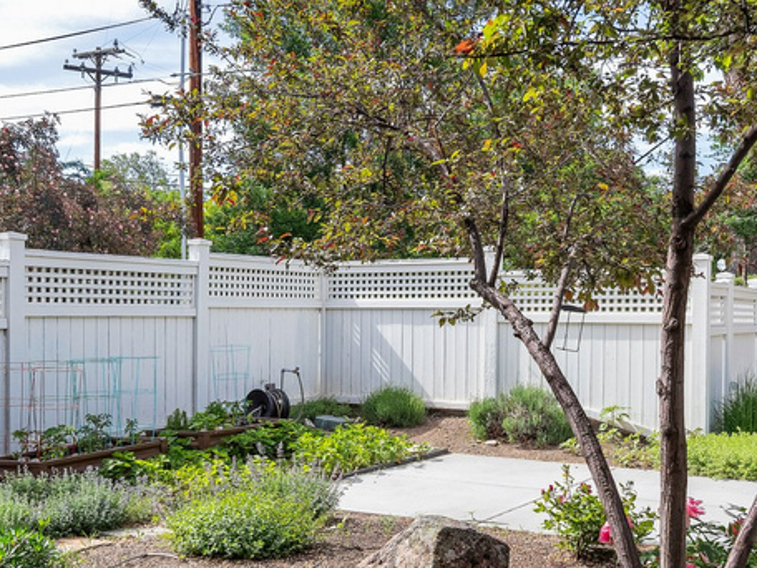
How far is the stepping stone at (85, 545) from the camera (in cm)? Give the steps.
Edge pixels: (57, 547), (110, 541)
True size ≈ 29.2 cm
Size in the image = √((110 − 57)² + (547 − 541)²) = 53 px
Focal length ≈ 900 px
Depth = focal length × true size / size in the image = 900 × 29.2 / 53 = 495.8 cm
